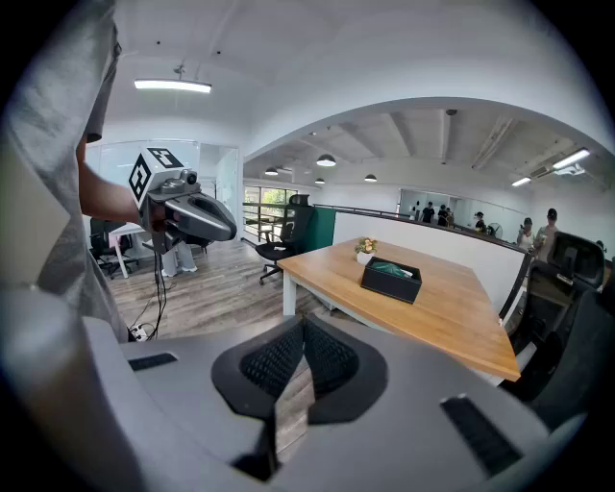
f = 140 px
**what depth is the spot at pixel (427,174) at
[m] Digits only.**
4.5

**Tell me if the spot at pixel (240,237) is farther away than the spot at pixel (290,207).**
Yes

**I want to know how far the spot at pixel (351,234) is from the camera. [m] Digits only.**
1.5

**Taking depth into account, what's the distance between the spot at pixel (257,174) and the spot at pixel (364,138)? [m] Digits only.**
4.3

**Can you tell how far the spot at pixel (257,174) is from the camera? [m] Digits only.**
5.3

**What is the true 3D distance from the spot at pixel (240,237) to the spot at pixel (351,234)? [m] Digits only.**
3.2

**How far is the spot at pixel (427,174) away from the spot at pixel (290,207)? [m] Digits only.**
6.1

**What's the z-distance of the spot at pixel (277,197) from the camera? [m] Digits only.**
6.0

